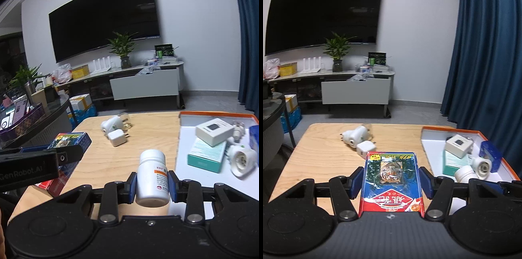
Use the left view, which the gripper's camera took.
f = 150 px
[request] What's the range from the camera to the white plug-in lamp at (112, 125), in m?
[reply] around 0.409 m
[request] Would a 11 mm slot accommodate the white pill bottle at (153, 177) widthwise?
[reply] no
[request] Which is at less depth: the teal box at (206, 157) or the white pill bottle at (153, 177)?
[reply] the white pill bottle
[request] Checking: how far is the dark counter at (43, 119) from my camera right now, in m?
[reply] around 0.517 m
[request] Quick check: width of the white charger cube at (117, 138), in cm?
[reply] around 4.3 cm
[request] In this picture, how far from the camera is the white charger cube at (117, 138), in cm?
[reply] around 38.1 cm
